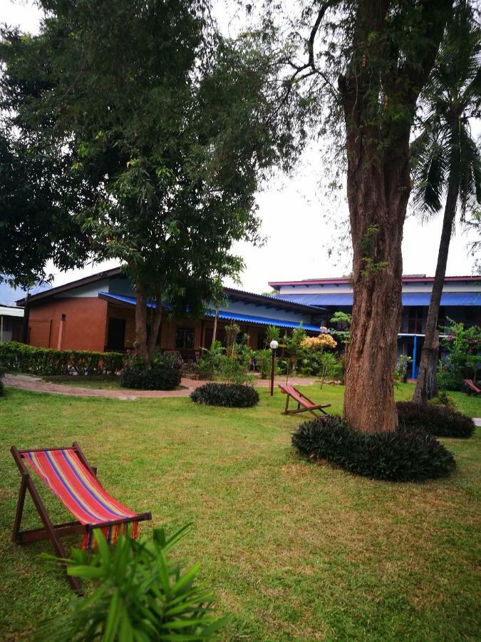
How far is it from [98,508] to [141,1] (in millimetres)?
4483

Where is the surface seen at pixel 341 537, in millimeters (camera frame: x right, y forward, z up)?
(868, 3812, -1856)

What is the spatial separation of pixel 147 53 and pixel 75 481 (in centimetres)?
419

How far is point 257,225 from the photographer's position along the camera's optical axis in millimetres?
11930

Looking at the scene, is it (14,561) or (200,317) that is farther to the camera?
(200,317)

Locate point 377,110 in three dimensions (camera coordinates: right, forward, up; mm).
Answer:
(1576, 5117, 2417)

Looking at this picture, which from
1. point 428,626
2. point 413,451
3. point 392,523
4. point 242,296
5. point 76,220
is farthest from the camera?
point 242,296

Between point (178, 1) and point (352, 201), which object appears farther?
point (352, 201)

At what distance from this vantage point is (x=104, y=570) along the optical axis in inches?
40.6

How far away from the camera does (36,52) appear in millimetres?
4574

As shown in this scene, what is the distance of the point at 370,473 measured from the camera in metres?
5.57

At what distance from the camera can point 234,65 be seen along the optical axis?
17.7 ft

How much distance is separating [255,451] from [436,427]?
4.48 metres

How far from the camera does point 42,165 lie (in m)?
13.1

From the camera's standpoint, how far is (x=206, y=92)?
213 inches

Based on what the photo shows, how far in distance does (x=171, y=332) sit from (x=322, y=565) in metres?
17.4

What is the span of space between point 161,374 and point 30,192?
6.50 metres

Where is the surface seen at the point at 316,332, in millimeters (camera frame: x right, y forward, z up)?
(4796, 27953, -695)

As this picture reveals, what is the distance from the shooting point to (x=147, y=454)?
607 centimetres

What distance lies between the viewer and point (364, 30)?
4977 mm

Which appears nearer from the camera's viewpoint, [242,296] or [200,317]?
[200,317]

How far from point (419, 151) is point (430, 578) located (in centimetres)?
1088

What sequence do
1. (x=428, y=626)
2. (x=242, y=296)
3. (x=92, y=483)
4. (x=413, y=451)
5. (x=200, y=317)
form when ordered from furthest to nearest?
(x=242, y=296)
(x=200, y=317)
(x=413, y=451)
(x=92, y=483)
(x=428, y=626)
